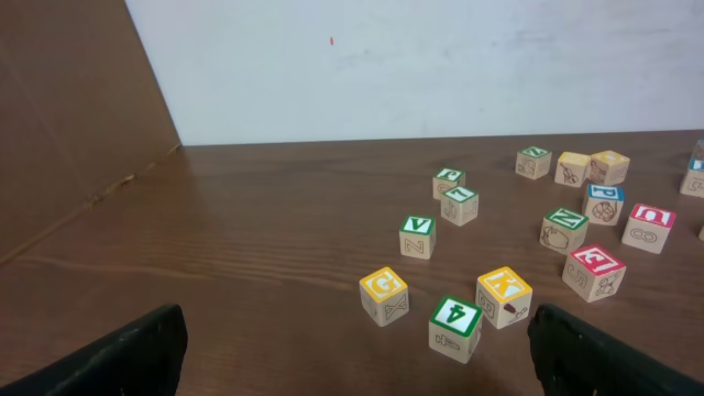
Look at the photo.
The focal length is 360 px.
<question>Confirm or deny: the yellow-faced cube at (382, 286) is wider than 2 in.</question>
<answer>no</answer>
